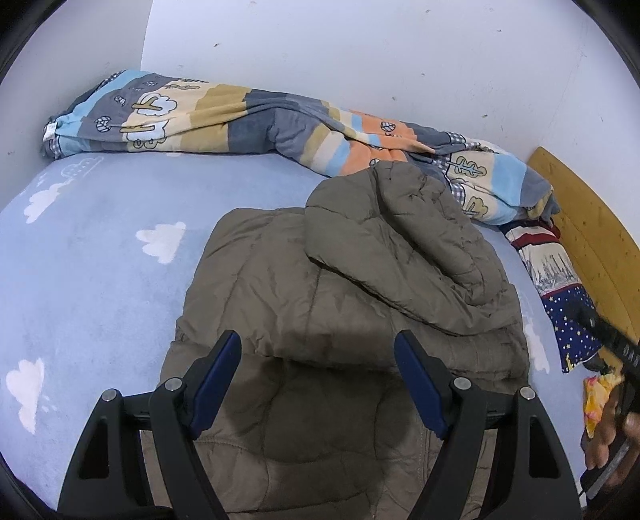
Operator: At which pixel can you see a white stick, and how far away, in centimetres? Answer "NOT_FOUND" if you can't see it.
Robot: NOT_FOUND
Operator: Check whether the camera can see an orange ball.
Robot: No.
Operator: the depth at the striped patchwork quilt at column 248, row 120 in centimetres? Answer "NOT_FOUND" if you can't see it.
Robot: 44.6 centimeters or so.
